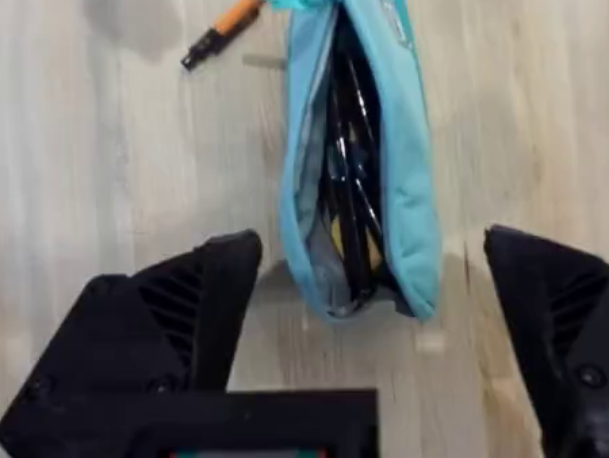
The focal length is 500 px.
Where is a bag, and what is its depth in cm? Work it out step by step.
Location: (344, 2)
Endpoints: (284, 158), (428, 126)
Span in pixels = √((428 − 284)² + (158 − 126)²) = 148 px
Physical span ≈ 8.2 cm
Distance = focal length × physical span / span in pixels = 500 × 8.2 / 148 = 27.7 cm
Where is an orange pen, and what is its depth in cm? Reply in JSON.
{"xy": [242, 15], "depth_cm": 34.2}
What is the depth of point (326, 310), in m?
0.27
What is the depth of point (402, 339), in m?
0.34
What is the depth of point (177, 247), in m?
0.34
